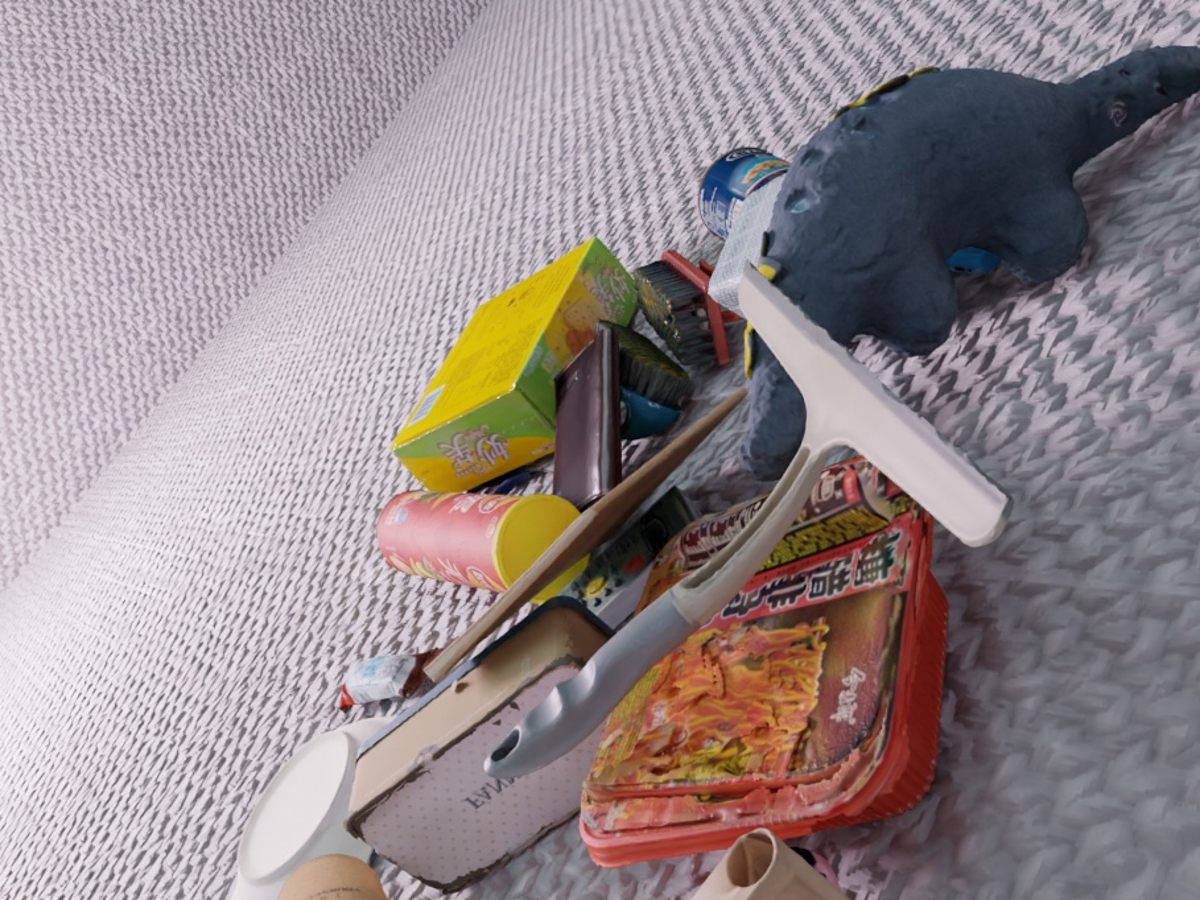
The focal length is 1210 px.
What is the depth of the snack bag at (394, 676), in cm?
88.0
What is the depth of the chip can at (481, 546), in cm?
87.4
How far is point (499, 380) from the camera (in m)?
0.978
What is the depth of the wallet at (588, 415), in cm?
84.5
